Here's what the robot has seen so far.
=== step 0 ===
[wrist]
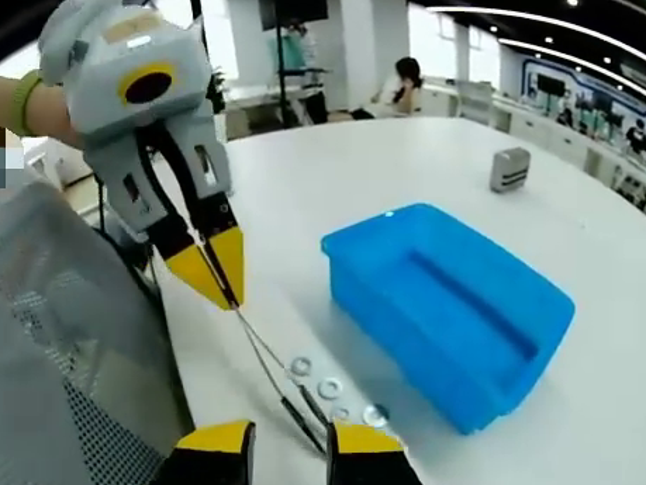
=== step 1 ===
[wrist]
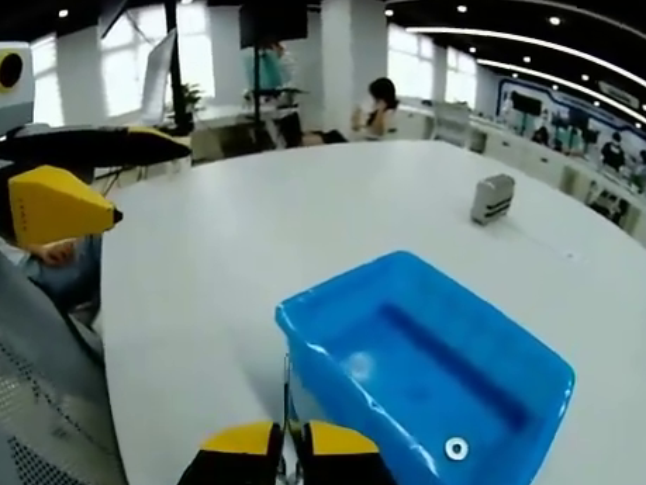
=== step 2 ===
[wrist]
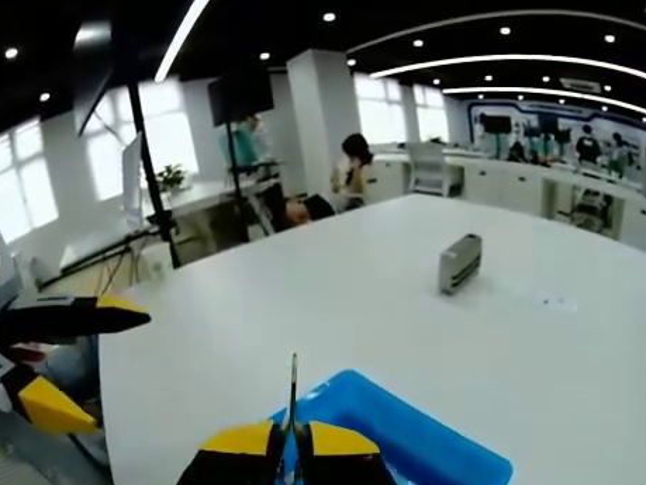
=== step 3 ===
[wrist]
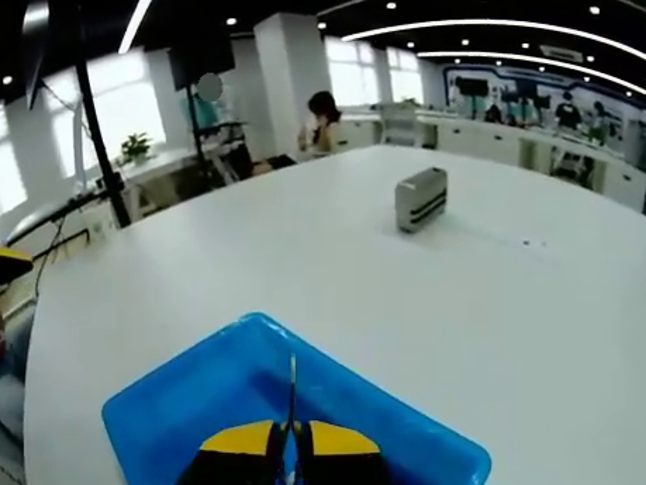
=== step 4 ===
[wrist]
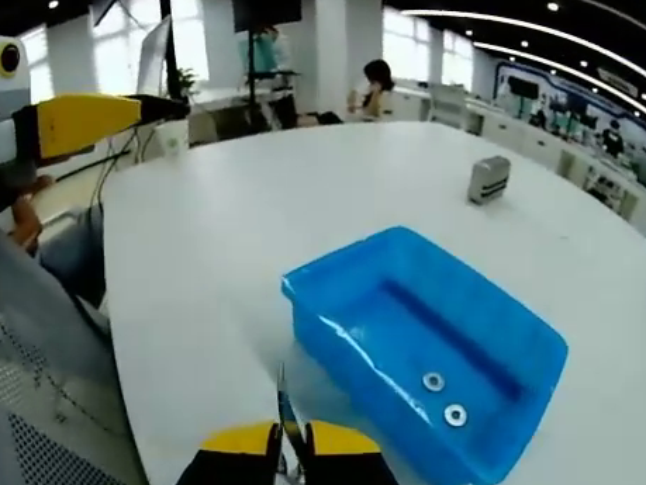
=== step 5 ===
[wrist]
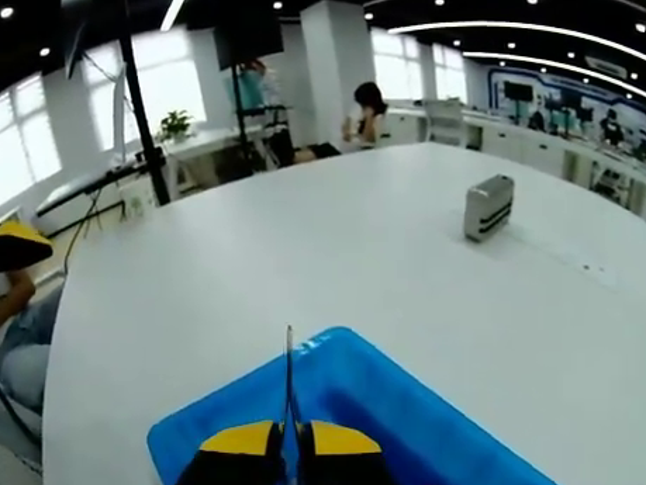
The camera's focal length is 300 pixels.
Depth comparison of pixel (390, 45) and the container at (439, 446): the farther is pixel (390, 45).
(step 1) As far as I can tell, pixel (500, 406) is 6.2 inches from the camera.
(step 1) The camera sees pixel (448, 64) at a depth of 209.3 inches.
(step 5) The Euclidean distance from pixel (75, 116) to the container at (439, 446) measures 171.8 inches.
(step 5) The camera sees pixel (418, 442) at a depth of 4.8 inches.
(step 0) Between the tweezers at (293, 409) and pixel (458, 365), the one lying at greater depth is the tweezers at (293, 409).
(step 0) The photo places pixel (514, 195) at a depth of 16.8 inches.
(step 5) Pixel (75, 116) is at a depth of 100.6 inches.
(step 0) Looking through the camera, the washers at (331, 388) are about 6.7 inches away.
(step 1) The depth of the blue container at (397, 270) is 8.8 inches.
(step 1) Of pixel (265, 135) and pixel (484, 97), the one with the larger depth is pixel (484, 97).
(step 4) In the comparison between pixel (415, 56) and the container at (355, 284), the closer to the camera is the container at (355, 284).
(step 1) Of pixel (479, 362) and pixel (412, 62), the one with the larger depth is pixel (412, 62).
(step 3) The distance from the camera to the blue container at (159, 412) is 5.4 inches.
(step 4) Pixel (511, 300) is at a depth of 6.8 inches.
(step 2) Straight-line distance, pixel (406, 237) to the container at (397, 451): 21.5 inches.
